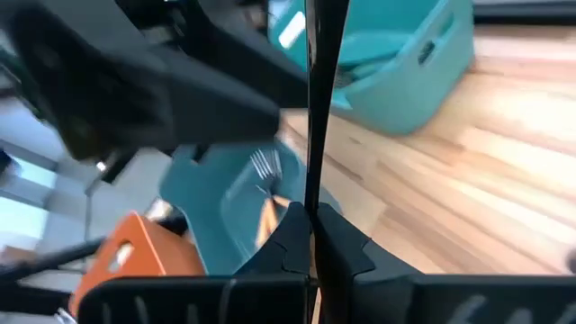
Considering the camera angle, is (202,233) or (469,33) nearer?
(469,33)

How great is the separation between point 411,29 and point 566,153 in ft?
0.834

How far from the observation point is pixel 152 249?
37.1 centimetres

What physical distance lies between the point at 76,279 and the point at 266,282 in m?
0.602

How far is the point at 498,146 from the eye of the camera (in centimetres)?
28.5

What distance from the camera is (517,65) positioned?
1.021 ft

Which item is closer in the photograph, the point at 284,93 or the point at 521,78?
the point at 284,93

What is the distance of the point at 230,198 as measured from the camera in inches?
20.19

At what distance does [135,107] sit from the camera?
10.5cm

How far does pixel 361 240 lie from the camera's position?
0.075 metres

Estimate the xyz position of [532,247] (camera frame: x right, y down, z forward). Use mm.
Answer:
(199, 68, 233)

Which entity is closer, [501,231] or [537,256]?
[537,256]

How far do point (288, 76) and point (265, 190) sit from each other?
36.4cm

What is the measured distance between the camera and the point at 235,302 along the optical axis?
0.035m

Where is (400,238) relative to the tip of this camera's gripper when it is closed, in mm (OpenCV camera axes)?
(109, 60, 192)

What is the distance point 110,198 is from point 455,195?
3886 millimetres

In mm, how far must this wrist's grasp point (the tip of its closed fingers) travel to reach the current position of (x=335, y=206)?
260

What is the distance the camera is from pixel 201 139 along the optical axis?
0.341ft

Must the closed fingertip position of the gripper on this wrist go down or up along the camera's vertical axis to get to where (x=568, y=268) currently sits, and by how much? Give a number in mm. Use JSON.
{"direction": "down", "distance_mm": 60}

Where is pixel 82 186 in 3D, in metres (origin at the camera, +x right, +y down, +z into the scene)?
(-3.032, 0.350, 4.321)

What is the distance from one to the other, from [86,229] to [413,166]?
4.078 m

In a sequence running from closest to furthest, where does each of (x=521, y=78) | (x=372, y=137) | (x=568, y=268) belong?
1. (x=568, y=268)
2. (x=521, y=78)
3. (x=372, y=137)

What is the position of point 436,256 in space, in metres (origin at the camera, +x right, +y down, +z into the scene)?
(0.142, 0.088, 0.273)

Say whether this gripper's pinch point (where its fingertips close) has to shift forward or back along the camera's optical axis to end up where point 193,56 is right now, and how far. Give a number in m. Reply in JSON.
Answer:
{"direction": "forward", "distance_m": 0.029}

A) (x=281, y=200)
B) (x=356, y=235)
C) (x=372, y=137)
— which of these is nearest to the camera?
(x=356, y=235)

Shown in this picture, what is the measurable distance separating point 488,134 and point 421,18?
19.1 cm

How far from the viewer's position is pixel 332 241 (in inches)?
3.03
